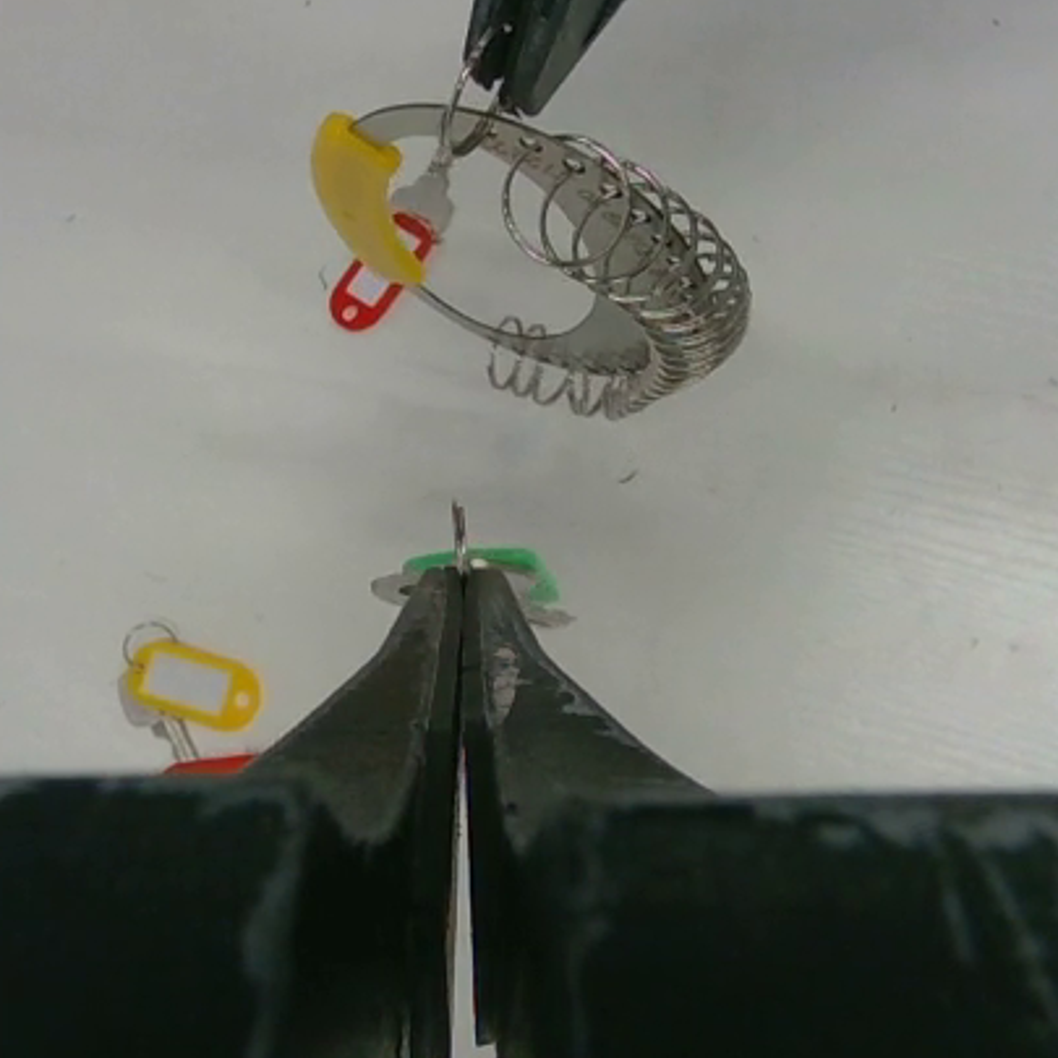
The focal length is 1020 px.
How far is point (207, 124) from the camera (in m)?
0.406
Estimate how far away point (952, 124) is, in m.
0.329
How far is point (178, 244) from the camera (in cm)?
39.2
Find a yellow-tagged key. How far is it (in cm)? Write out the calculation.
Pixel: (192, 683)
Endpoints: (184, 717), (205, 652)
Span in pixels = sqrt((205 - 184)^2 + (717 - 652)^2) = 68 px
Actual span ≈ 2.2 cm
Depth = focal length * actual span / span in pixels = 1020 * 2.2 / 68 = 33.0 cm
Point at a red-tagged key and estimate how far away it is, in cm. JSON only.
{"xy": [353, 309], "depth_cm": 36.4}
